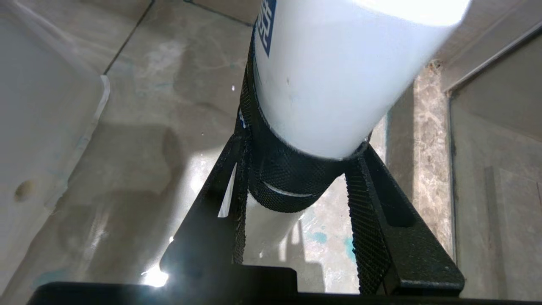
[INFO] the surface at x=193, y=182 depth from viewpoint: 27.0 centimeters
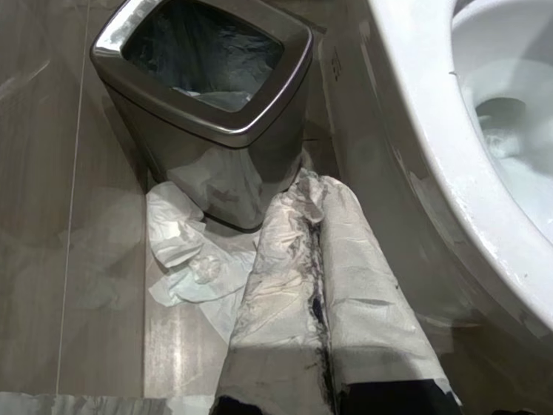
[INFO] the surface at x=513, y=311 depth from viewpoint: 32.7 centimeters
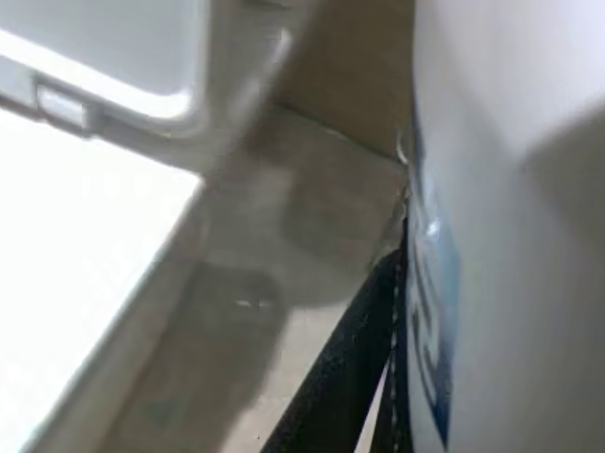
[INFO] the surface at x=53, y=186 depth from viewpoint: 39.9 centimeters
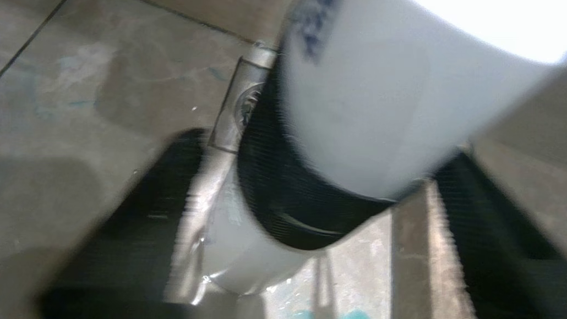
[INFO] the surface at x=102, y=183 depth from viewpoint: 25.1 centimeters
